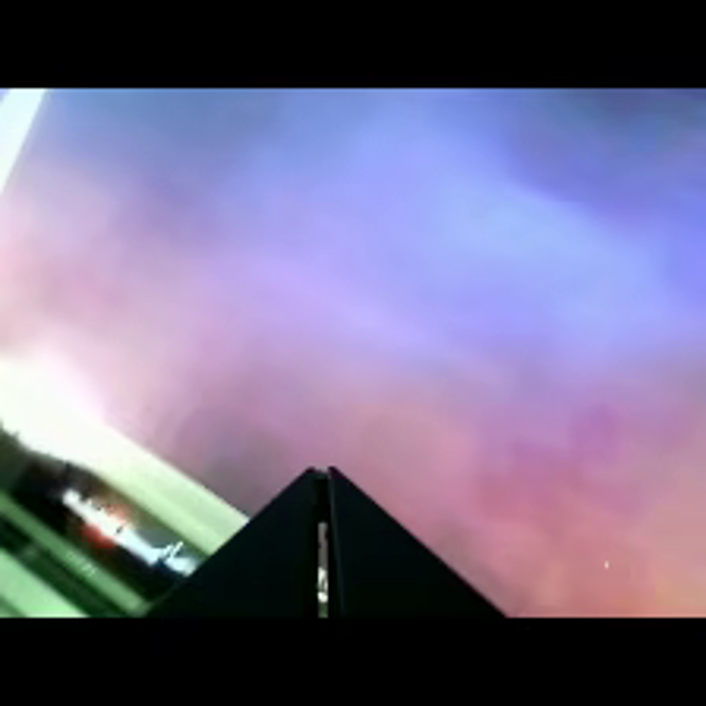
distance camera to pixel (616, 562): 14.5 inches
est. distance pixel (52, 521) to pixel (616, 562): 14.0 inches
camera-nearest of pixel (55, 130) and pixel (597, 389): Pixel (597, 389)
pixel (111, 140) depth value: 18.8 inches
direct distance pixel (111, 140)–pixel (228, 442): 8.5 inches
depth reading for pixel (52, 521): 19.5 inches
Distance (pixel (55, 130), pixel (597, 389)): 15.2 inches
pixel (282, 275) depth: 17.1 inches
